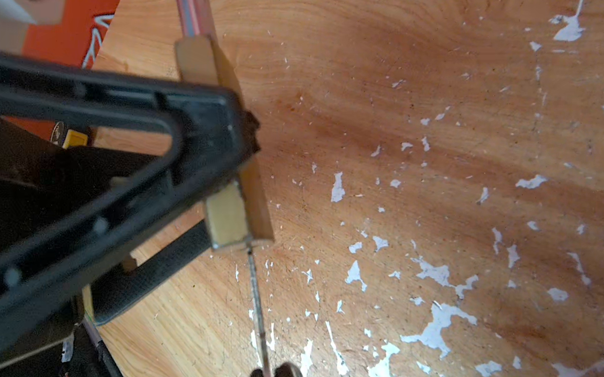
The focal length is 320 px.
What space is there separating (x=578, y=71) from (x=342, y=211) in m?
0.135

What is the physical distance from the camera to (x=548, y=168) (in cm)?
16.7

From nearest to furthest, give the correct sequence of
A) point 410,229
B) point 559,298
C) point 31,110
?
point 31,110 → point 559,298 → point 410,229

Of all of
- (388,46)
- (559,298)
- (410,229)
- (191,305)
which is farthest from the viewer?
(191,305)

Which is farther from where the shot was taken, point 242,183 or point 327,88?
point 327,88

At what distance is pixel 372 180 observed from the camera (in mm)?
209

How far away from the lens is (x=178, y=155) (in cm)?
5.9

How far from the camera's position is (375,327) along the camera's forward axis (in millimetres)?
185

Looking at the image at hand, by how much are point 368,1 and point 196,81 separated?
22.0 centimetres

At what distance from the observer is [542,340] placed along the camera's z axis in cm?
15.1

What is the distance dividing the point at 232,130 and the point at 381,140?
16.6 cm

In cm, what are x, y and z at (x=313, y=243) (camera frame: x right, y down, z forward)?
(0.7, 3.5, 21.7)

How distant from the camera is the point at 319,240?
21.6 cm

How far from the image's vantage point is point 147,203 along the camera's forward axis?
0.058m

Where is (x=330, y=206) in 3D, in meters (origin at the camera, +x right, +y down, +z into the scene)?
(0.018, 0.011, 0.219)

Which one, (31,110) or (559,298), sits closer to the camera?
(31,110)

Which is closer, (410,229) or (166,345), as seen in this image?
(410,229)

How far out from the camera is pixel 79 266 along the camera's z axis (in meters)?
0.052

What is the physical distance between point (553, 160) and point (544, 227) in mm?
31

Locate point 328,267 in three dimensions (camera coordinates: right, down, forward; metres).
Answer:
(0.016, 0.049, 0.208)

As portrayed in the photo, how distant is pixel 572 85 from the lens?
6.78 inches

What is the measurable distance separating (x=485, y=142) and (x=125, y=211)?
185mm

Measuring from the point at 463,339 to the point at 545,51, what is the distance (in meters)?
0.146
